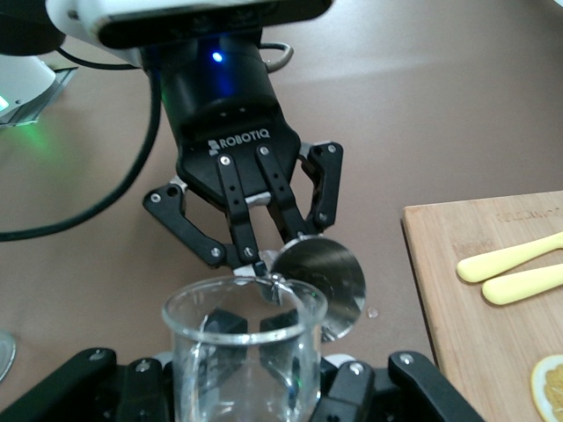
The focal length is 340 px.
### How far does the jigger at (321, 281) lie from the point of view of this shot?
17.4cm

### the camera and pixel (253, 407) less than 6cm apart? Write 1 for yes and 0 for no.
0

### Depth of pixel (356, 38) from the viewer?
61.0cm

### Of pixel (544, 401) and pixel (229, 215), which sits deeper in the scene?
Pixel (544, 401)

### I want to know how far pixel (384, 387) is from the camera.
10.2cm

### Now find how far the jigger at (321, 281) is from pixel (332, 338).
3.4cm

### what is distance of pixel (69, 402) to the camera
8.8cm

